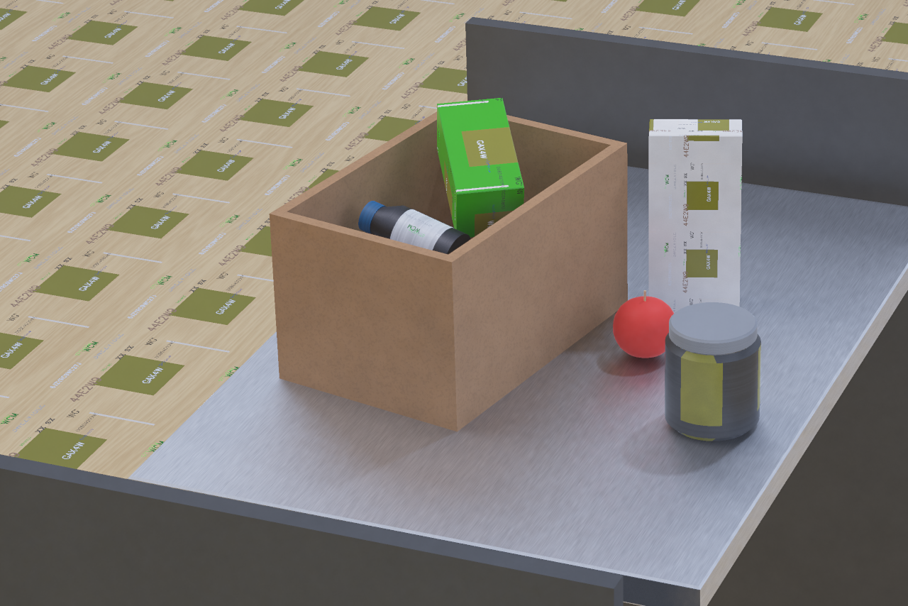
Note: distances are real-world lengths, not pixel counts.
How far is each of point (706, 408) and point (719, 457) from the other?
0.045m

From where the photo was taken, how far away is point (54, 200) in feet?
16.696

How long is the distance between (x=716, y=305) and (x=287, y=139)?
261.2cm

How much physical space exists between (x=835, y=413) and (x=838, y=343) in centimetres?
45.8

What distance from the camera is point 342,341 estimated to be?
279.7cm

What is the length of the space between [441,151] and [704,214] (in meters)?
0.257

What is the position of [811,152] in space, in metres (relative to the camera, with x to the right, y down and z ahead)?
(0.376, -0.158, 3.216)

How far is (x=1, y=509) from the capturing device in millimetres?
2465

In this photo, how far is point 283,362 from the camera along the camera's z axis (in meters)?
2.851

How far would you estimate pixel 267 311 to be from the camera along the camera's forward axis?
4700mm

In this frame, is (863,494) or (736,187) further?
(863,494)

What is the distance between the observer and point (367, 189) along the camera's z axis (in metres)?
2.893

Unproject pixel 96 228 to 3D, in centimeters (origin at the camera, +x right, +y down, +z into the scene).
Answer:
(-58.3, -12.2, 498.7)

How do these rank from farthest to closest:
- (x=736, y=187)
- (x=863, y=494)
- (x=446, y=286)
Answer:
(x=863, y=494) > (x=736, y=187) > (x=446, y=286)

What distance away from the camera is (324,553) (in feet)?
7.719

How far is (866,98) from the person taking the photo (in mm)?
3165

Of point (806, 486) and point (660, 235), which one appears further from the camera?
point (806, 486)

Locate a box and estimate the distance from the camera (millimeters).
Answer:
(694, 211), 2907 millimeters
